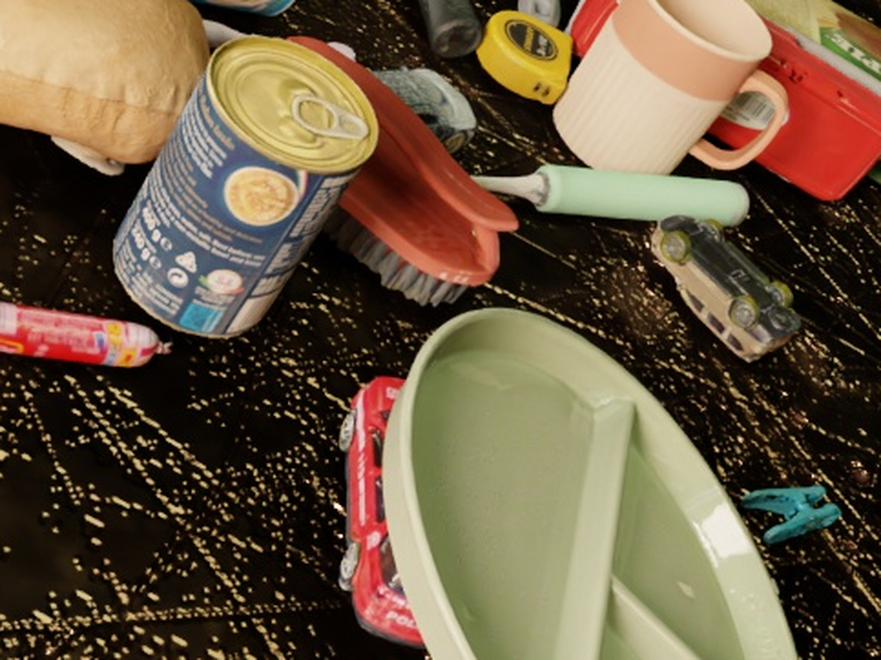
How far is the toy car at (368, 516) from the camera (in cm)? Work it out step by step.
Edges: (375, 377), (396, 643)
Real size across the view ≈ 10.6 cm
Size in the image = √((396 - 375)² + (643 - 377)²) = 267 px
Focal length ≈ 1670 px
Depth = focal length × real size / size in the image = 1670 × 10.6 / 267 = 66.3 cm
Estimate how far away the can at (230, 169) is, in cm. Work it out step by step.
Edges: (310, 49), (164, 323)
Real size across the view ≈ 13.0 cm
Size in the image = √((310 - 164)² + (323 - 49)²) = 310 px
Depth = focal length × real size / size in the image = 1670 × 13.0 / 310 = 70.0 cm
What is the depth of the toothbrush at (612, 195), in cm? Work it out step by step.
Edges: (475, 181), (749, 206)
Real size across the view ≈ 14.9 cm
Size in the image = √((749 - 475)² + (206 - 181)²) = 275 px
Depth = focal length × real size / size in the image = 1670 × 14.9 / 275 = 90.5 cm
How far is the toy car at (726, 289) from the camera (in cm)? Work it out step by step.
Edges: (654, 228), (789, 342)
Real size across the view ≈ 9.4 cm
Size in the image = √((789 - 654)² + (342 - 228)²) = 177 px
Depth = focal length × real size / size in the image = 1670 × 9.4 / 177 = 88.7 cm
